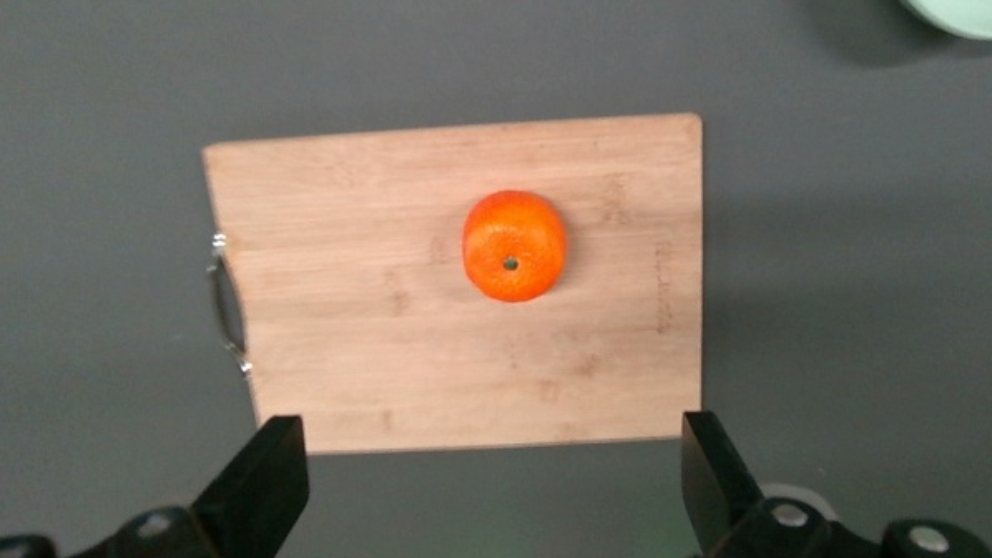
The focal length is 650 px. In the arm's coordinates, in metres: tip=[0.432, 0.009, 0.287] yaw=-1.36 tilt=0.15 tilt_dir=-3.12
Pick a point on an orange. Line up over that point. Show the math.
Orange: pixel (515, 244)
Going straight down, the gripper lands at: (529, 224)
Gap right in the picture ≈ -0.009 m
Gap up in the picture ≈ -0.011 m
Picture right, in the arm's axes = (cos(yaw), sin(yaw)) = (cos(-1.36), sin(-1.36)) = (0.209, -0.978)
Picture up, in the arm's axes = (-sin(yaw), cos(yaw)) = (0.978, 0.209)
Move = gap right * picture right + gap up * picture up = -0.009 * (0.209, -0.978) + (-0.011) * (0.978, 0.209) = (-0.013, 0.007) m
Goal = tip + move = (0.432, 0.009) + (-0.013, 0.007) = (0.419, 0.016) m
Distance to move = sqrt((-0.013)^2 + 0.007^2) = 0.015 m
Lined up before moving (within 0.02 m)? 0.015 < 0.02, so yes
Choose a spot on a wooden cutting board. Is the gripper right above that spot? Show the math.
Wooden cutting board: pixel (374, 341)
Going straight down, the gripper lands at: (529, 224)
Gap right in the picture ≈ -0.116 m
Gap up in the picture ≈ -0.098 m
Picture right, in the arm's axes = (cos(yaw), sin(yaw)) = (cos(-1.36), sin(-1.36)) = (0.209, -0.978)
Picture up, in the arm's axes = (-sin(yaw), cos(yaw)) = (0.978, 0.209)
Move = gap right * picture right + gap up * picture up = -0.116 * (0.209, -0.978) + (-0.098) * (0.978, 0.209) = (-0.120, 0.093) m
Goal = tip + move = (0.432, 0.009) + (-0.120, 0.093) = (0.312, 0.102) m
Distance to move = sqrt((-0.120)^2 + 0.093^2) = 0.152 m
Lined up (within 0.02 m)? 0.152 >= 0.02, so no
